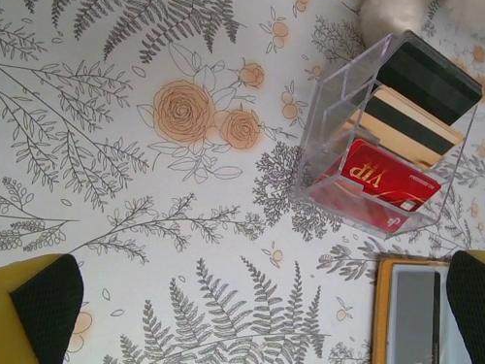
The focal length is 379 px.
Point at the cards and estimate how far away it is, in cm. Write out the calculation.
Pixel: (399, 175)
Edges: (358, 219), (394, 156)
Size in the image = √((394 - 358)² + (219 - 156)²) = 73 px
Actual size ≈ 5.4 cm
Depth = focal length · actual size / size in the image = 379 · 5.4 / 73 = 28.0 cm
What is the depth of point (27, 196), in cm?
19.2
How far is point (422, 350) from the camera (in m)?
0.303
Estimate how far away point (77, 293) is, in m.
0.093
